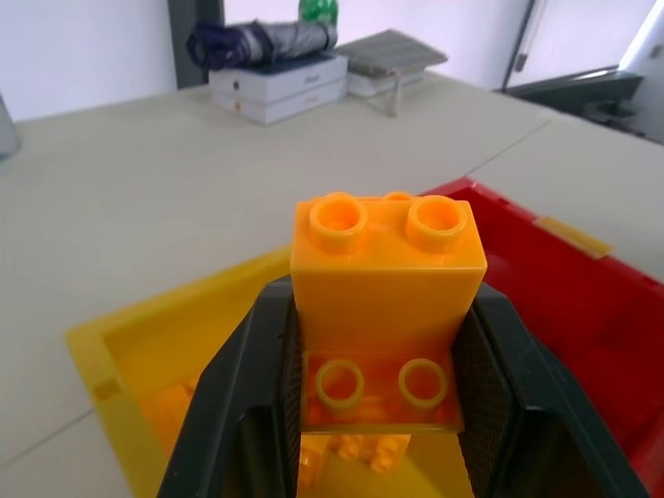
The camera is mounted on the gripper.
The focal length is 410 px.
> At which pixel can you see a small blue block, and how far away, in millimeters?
I can't find the small blue block in this picture.
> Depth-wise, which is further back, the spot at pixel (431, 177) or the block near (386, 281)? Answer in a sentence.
Depth comparison of the spot at pixel (431, 177) and the block near (386, 281): the farther is the spot at pixel (431, 177).
